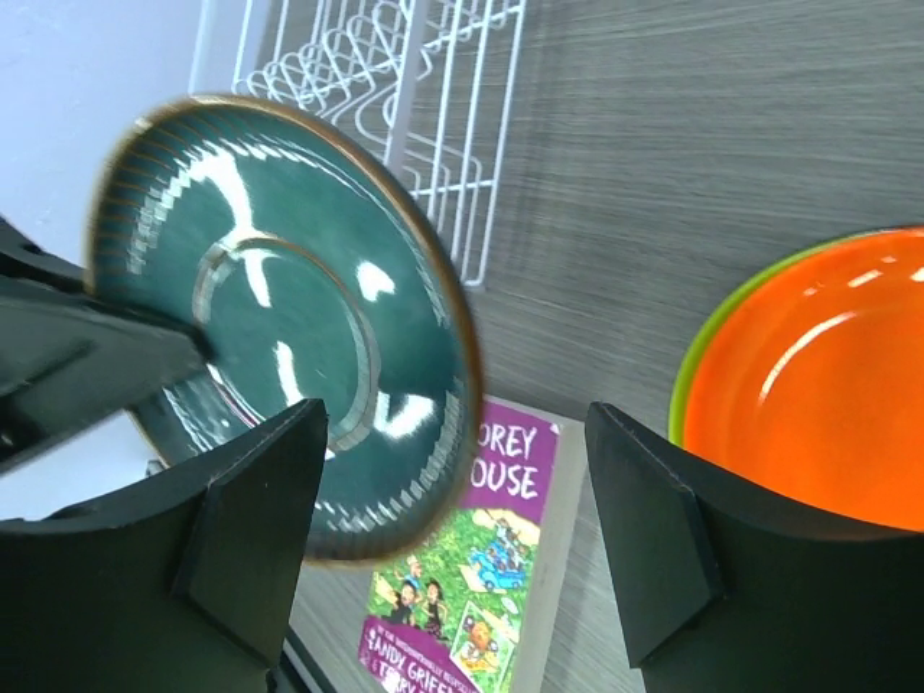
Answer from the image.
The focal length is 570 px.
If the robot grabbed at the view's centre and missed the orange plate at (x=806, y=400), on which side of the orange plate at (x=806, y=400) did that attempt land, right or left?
left
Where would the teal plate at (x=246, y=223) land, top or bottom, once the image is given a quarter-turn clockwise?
top
